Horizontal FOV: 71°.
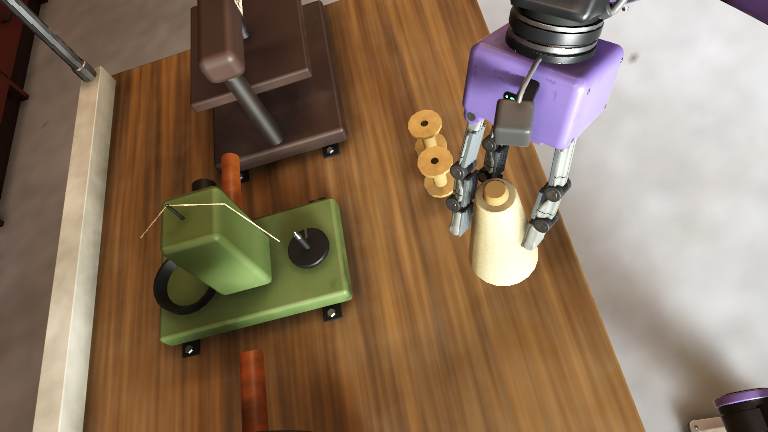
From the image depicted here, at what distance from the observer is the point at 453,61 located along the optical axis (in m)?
0.806

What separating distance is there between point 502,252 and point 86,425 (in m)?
0.562

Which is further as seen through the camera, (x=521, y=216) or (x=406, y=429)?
(x=406, y=429)

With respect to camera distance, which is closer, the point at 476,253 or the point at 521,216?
the point at 521,216

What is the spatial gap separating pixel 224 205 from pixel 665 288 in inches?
48.98

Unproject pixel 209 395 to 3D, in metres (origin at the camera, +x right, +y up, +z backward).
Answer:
(-0.212, -0.218, -0.658)

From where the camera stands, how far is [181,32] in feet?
7.765

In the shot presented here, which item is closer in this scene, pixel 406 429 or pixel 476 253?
pixel 476 253

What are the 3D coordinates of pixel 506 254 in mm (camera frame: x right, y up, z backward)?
(114, -36, -504)

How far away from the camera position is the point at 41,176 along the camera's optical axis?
7.092ft

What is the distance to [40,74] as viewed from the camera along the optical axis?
246.9 centimetres

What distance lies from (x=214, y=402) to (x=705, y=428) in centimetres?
113.2

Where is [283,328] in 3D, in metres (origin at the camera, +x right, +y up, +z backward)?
(-0.125, -0.140, -0.675)

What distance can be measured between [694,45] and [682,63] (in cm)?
8.2

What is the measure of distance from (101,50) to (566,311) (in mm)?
2507

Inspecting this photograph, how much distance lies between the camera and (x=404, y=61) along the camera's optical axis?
2.719 feet

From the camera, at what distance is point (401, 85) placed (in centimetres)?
80.9

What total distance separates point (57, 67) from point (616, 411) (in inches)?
106.93

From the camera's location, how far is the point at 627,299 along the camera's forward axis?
1.424 meters

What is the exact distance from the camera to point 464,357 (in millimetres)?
607

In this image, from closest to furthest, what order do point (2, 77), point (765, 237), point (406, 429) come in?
1. point (406, 429)
2. point (765, 237)
3. point (2, 77)

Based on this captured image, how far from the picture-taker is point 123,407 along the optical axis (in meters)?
0.678

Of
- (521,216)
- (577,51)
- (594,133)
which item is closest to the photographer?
(577,51)
